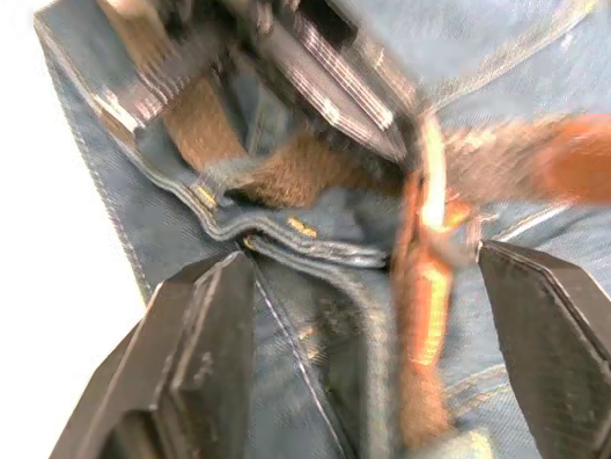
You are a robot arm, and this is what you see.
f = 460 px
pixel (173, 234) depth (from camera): 18 cm
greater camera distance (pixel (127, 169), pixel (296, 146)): pixel (127, 169)
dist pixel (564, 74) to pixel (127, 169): 22 cm
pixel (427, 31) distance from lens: 24 cm
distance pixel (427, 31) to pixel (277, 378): 20 cm
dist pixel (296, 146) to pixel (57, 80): 14 cm
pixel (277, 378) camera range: 15 cm
